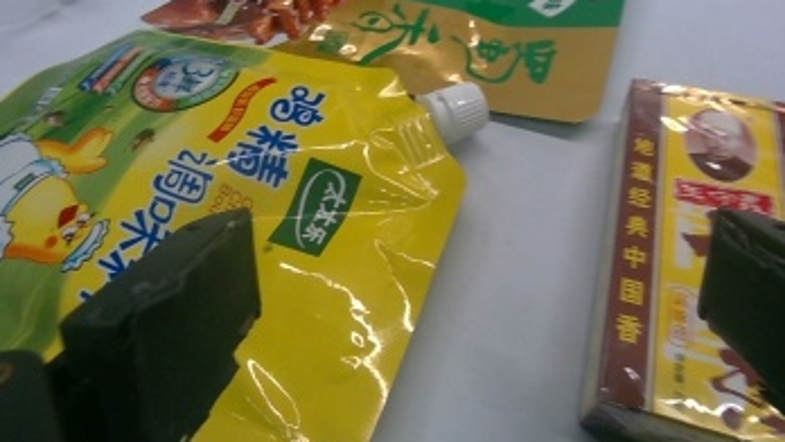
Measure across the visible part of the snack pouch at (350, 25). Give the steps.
True size ≈ 22.6 cm
Edges: (156, 25), (616, 25)
Size in the image = 616 - 156 = 460 px
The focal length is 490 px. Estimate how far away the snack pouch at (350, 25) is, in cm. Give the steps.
Distance = focal length × true size / size in the image = 490 × 22.6 / 460 = 24.1 cm
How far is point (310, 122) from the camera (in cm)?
17.6
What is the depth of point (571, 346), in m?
0.149
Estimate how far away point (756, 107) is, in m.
0.170
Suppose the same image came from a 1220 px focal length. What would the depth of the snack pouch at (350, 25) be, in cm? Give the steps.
Distance = focal length × true size / size in the image = 1220 × 22.6 / 460 = 59.9 cm
